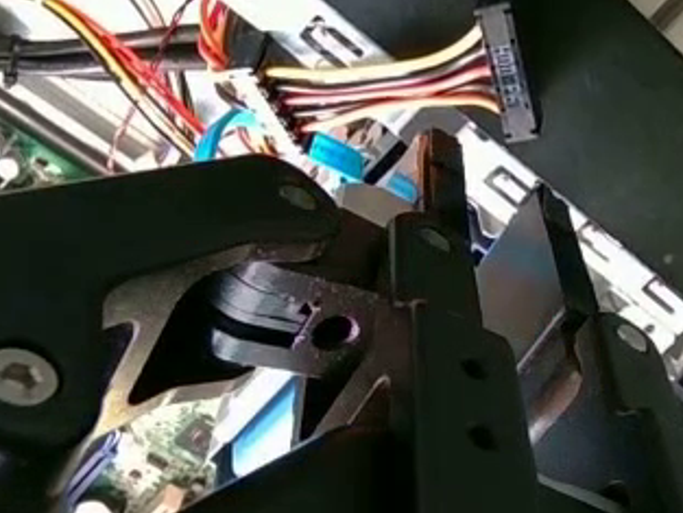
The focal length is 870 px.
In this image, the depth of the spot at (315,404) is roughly 122 mm.
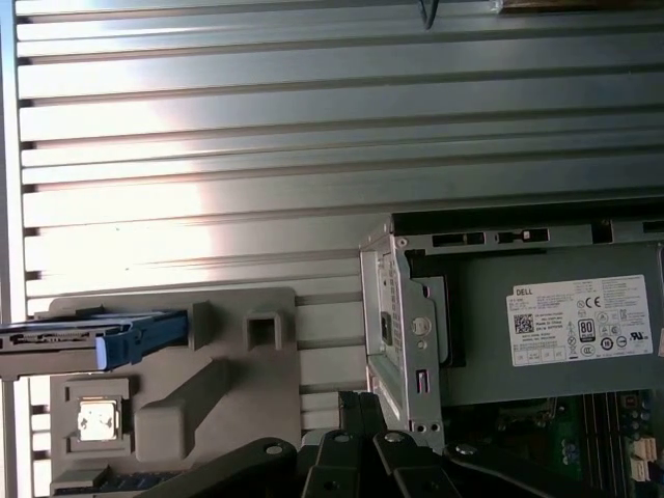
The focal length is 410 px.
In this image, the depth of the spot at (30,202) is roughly 370 mm.
